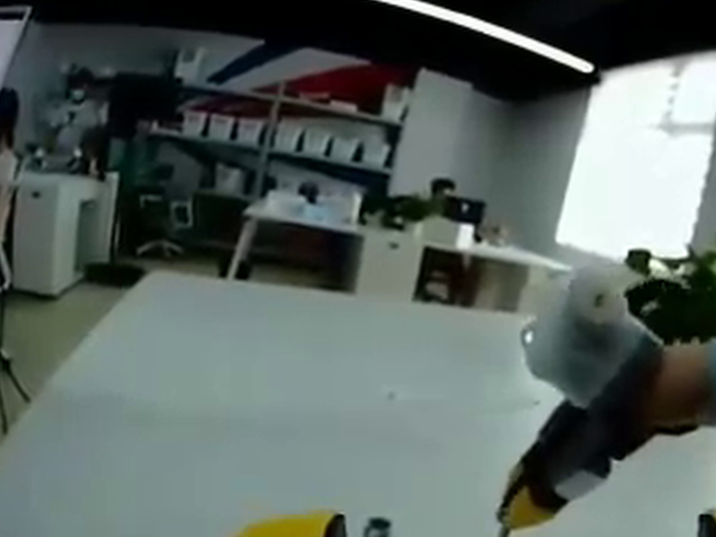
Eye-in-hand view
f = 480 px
Estimate depth: point (540, 127).
Options: 265.7 cm | 516.1 cm
516.1 cm

How far away does point (690, 307) sit from the point where this was shot?
Options: 400.3 cm | 38.4 cm | 183.2 cm | 83.8 cm
83.8 cm

Can you tell how far point (312, 414) is from the camera?
Options: 37.7 cm | 58.5 cm | 141.1 cm | 90.9 cm
58.5 cm

Check which of point (256, 441) and point (111, 294) is farther from the camera.
Options: point (111, 294) | point (256, 441)
point (111, 294)

